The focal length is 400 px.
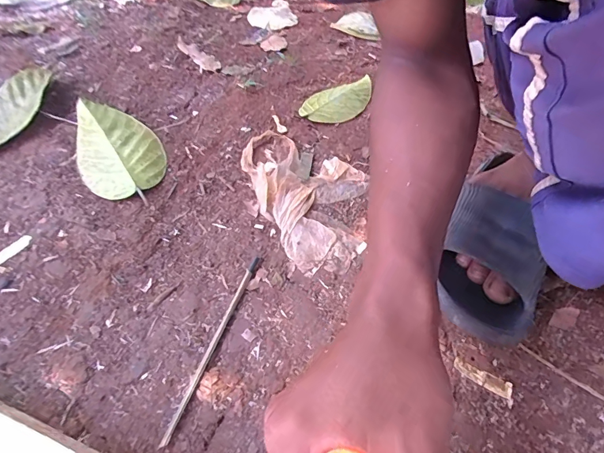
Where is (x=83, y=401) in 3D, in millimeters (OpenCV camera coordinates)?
(-204, 164, 374)

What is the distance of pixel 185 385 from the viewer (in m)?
0.375

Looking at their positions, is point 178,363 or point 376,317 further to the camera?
point 178,363

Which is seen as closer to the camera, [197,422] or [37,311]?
[197,422]

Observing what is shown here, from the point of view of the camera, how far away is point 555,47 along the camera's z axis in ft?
0.494

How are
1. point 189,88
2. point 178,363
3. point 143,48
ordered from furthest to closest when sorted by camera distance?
point 143,48 > point 189,88 > point 178,363

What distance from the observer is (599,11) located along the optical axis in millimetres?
128

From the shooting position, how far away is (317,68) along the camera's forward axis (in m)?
0.713

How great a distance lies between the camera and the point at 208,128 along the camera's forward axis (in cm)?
56.7

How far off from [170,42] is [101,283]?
511 millimetres

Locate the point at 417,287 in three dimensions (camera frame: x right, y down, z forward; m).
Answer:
(0.061, 0.032, 0.212)

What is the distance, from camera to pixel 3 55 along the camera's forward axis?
0.717 meters

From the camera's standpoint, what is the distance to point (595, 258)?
0.270 m

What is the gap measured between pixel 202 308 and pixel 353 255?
168 millimetres

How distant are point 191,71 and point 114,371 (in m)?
0.493

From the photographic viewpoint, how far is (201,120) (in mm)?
580

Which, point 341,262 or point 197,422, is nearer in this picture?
point 197,422

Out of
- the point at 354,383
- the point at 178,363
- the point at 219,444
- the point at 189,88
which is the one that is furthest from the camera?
the point at 189,88

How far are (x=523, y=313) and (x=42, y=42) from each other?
2.907 feet

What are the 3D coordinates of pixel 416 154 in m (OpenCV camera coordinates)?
(0.077, -0.049, 0.270)

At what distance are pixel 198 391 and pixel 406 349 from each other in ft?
0.828

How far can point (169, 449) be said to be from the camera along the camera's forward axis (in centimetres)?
35.0

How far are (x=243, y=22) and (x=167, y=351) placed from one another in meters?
0.788
